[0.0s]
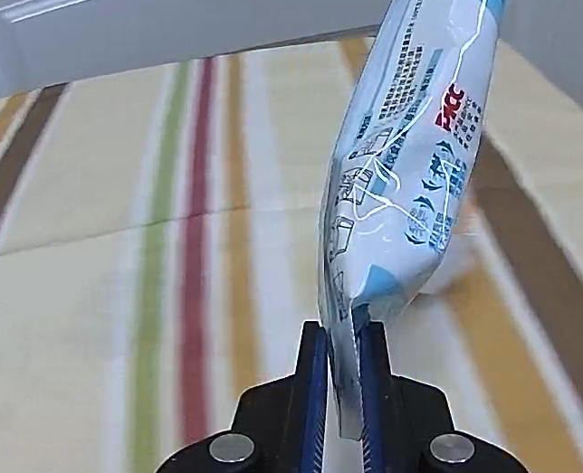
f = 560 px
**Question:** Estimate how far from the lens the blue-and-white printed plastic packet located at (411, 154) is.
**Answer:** Depth: 12.6 centimeters.

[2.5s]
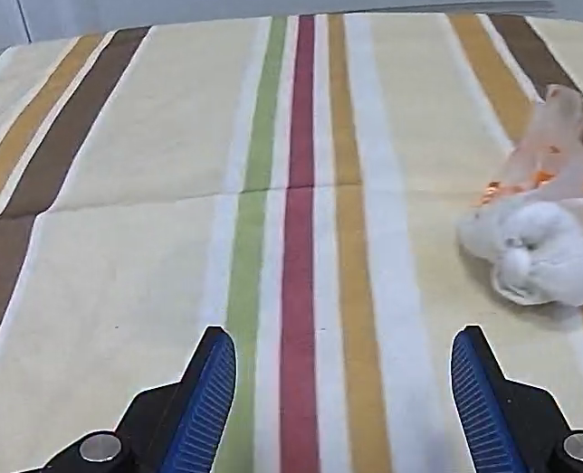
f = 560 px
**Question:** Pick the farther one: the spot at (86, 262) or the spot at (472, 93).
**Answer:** The spot at (472, 93) is the farther one.

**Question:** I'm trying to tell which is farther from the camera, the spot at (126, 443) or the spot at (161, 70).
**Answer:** The spot at (161, 70) sits farther back.

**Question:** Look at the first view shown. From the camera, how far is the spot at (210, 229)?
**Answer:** The depth is 26.8 centimeters.

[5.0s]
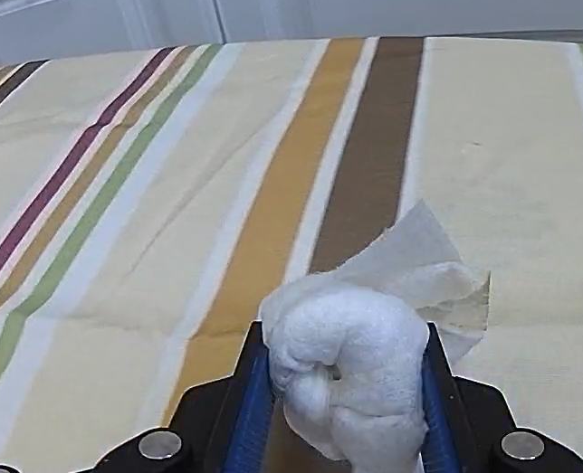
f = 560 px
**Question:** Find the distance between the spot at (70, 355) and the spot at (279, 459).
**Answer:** Approximately 9.1 centimeters.

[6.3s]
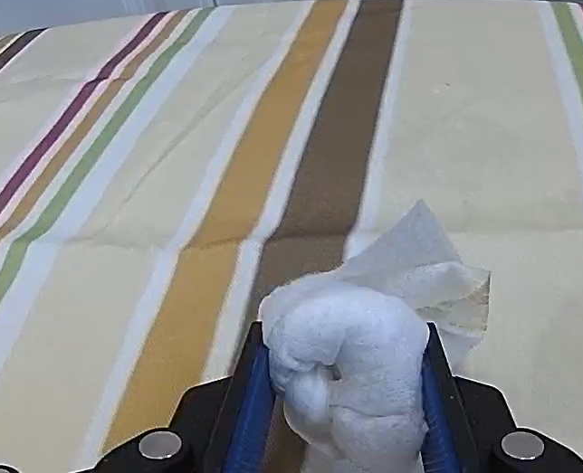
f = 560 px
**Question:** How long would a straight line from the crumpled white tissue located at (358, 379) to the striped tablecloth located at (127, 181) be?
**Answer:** Roughly 17.9 centimeters in a straight line.

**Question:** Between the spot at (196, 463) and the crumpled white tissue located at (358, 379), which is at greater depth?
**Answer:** The crumpled white tissue located at (358, 379) is the more distant one.

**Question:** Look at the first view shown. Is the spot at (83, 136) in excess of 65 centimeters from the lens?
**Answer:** no

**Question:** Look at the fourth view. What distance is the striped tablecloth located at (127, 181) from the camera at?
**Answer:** I'd say 24.9 centimeters.

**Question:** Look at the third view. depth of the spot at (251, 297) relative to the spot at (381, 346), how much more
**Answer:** 9.6 centimeters farther.

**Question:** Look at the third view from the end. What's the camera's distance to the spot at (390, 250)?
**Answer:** The depth is 21.3 centimeters.

